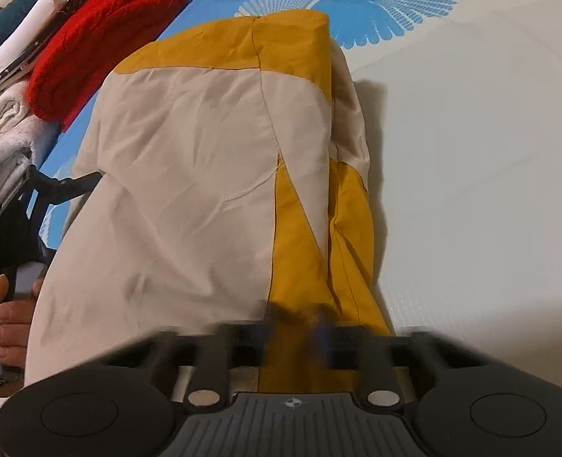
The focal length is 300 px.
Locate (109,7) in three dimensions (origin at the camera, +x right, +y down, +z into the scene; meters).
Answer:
(-0.455, -0.573, 0.541)

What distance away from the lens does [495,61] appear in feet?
0.617

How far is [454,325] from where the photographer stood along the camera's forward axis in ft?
0.480

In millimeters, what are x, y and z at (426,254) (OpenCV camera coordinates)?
(88, 16, 170)

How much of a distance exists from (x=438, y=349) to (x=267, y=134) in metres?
0.133

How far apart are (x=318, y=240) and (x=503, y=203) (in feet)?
0.404

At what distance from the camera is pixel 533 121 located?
157 millimetres

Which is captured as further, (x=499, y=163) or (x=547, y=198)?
(x=499, y=163)

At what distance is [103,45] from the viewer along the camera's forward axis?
2.075ft

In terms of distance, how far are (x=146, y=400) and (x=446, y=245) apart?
173 mm

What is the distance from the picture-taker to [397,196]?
0.634 feet

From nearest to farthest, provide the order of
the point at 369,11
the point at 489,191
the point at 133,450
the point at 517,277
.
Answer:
the point at 133,450
the point at 517,277
the point at 489,191
the point at 369,11

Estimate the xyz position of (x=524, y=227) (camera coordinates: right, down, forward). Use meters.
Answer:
(0.148, -0.002, 0.142)

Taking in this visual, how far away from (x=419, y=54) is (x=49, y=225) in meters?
0.732

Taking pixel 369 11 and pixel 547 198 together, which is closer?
pixel 547 198

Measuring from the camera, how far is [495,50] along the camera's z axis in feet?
0.628

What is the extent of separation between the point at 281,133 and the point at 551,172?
180 millimetres

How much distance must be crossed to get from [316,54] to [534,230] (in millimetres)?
168

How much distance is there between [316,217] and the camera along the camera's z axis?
0.149m

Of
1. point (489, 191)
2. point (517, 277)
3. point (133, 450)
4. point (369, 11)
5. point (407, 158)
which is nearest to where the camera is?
point (133, 450)

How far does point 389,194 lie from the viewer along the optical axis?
19.6 centimetres

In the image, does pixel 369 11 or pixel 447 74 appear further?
pixel 369 11

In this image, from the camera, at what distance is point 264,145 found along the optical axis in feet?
0.528
